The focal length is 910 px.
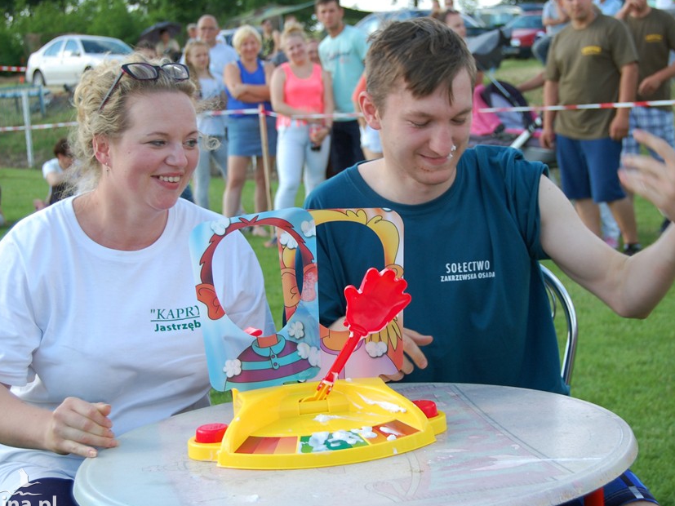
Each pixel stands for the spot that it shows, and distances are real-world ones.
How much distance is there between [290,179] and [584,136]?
258cm

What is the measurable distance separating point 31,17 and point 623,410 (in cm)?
4044

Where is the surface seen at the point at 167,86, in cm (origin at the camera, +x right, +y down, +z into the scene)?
(-43, -43, 234)

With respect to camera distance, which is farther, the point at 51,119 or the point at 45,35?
the point at 45,35

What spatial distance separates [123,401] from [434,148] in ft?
3.19

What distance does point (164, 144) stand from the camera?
2308 mm

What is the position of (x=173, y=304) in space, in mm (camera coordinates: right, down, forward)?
(-404, 126, 2257)

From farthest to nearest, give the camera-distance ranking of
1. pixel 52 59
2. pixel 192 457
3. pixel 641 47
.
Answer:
1. pixel 52 59
2. pixel 641 47
3. pixel 192 457

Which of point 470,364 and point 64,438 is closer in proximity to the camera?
point 64,438

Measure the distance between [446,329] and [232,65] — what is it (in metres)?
7.28

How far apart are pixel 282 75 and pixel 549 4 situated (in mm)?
7645

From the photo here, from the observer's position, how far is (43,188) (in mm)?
13988

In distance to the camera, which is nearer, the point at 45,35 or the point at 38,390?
the point at 38,390

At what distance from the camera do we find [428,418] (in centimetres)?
180

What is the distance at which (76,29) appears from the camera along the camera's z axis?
38248 millimetres

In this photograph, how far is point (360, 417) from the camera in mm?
1818

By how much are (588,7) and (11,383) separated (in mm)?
6269

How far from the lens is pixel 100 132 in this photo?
235 centimetres

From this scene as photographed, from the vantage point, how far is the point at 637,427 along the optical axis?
12.6 feet

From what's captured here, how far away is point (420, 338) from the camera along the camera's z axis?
82.1 inches

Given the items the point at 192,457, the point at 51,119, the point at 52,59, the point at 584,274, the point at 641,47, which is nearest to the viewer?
the point at 192,457

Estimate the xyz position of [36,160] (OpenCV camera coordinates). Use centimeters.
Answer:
(-602, -185, 1836)

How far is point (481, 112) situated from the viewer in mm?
9342
